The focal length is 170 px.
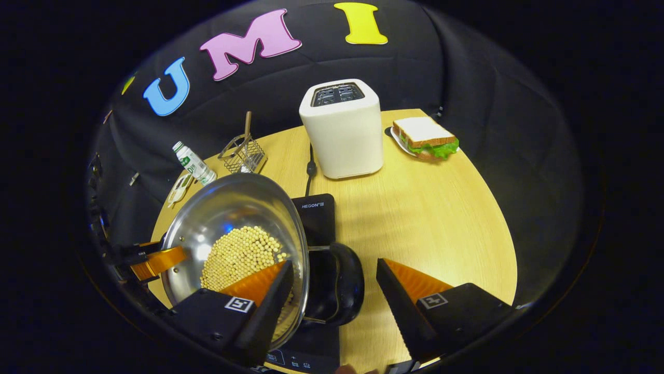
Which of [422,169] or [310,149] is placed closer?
[422,169]

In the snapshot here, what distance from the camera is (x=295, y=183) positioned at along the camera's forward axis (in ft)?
1.174

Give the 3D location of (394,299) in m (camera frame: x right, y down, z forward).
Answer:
(0.042, 0.084, 0.085)

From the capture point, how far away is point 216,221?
0.752ft

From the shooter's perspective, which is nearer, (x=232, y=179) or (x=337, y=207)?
(x=232, y=179)

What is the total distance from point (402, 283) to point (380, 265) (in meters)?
0.038

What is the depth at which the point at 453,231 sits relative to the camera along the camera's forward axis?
0.199 m

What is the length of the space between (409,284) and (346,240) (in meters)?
0.157

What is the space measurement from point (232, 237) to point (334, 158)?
22.5 centimetres

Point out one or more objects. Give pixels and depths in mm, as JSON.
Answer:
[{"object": "white toaster", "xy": [342, 130], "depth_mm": 225}, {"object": "sandwich", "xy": [425, 137], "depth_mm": 263}, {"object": "cooktop", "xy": [316, 218], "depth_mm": 229}]

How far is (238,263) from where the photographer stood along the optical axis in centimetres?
18.8

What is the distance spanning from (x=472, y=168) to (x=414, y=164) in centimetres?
13.7

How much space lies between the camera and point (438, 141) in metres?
0.256

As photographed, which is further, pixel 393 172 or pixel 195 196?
pixel 393 172

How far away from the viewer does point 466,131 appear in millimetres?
523

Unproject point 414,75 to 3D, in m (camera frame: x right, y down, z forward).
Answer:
(0.341, -0.548, 0.465)

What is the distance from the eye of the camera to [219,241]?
222 mm

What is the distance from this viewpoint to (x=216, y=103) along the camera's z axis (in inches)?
19.28
